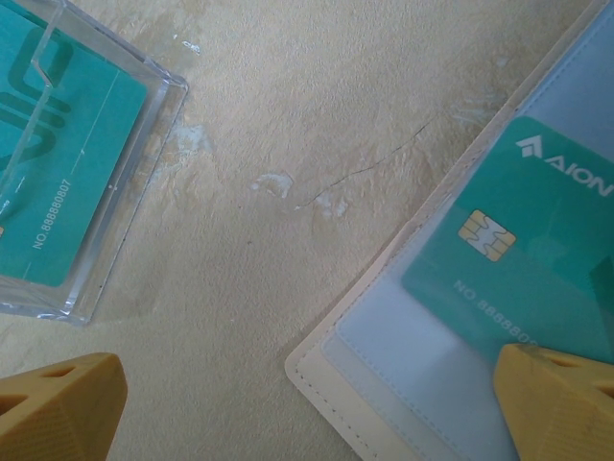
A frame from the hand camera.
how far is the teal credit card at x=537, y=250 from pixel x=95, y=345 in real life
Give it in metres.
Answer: 0.150 meters
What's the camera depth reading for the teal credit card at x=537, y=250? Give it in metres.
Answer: 0.091 meters
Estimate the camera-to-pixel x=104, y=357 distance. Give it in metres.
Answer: 0.087 meters
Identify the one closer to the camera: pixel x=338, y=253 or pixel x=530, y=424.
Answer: Pixel x=530, y=424
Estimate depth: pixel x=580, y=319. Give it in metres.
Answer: 0.085 meters
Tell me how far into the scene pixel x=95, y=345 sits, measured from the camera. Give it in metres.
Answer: 0.140 meters
